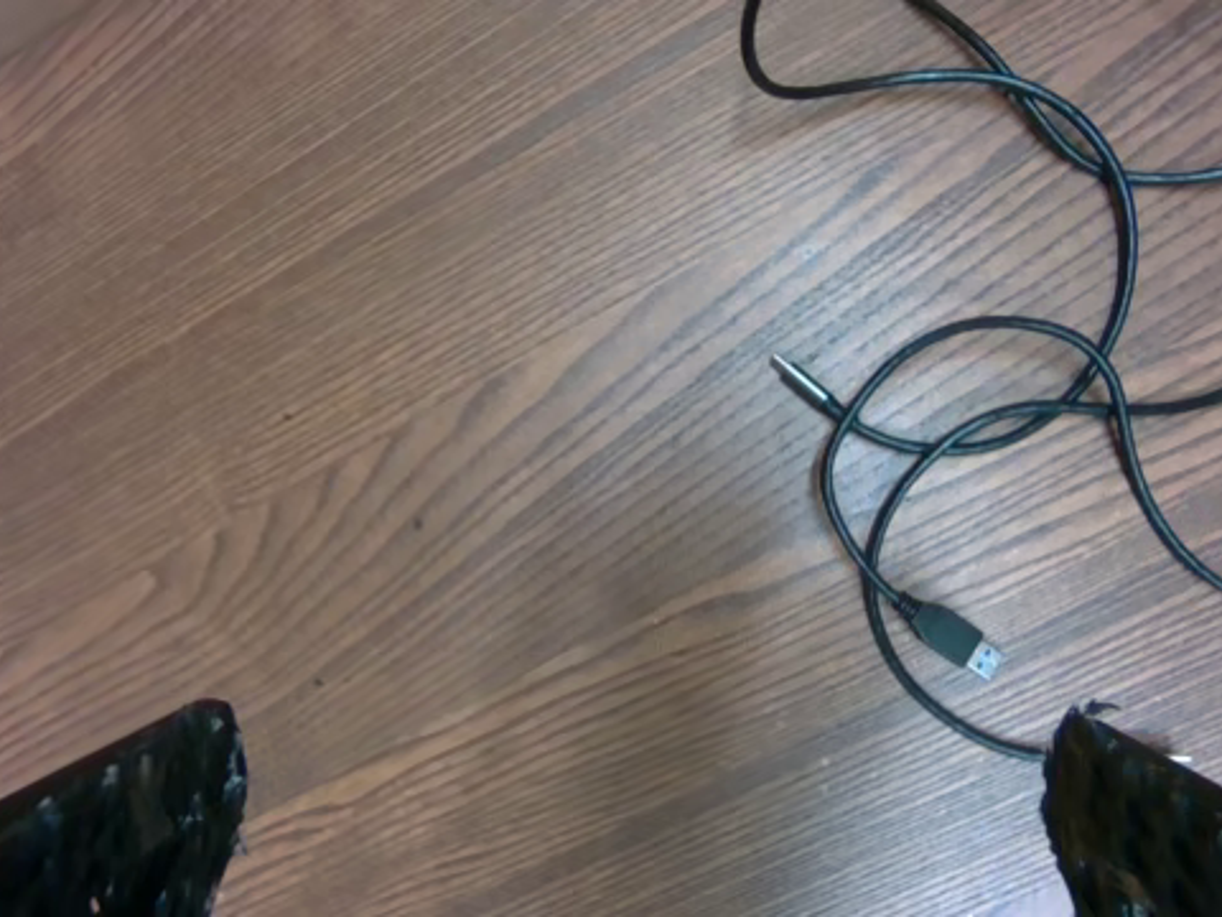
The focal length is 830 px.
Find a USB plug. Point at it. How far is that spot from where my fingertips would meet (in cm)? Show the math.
Where the fingertips would meet: at (648, 753), depth ≈ 9.5 cm
USB plug: at (945, 632), depth ≈ 32.0 cm
Forward = object depth - fingertip depth = 32.0 - 9.5 = 22.5 cm
Right of the fingertips ≈ 11.3 cm
Down from the fingertips ≈ 3.3 cm
Distance = sqrt(forward^2 + right^2 + down^2) = sqrt(22.5^2 + 11.3^2 + 3.3^2) = 25.4 cm
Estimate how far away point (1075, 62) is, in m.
0.33
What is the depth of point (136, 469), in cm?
38.1
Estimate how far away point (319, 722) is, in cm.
36.4
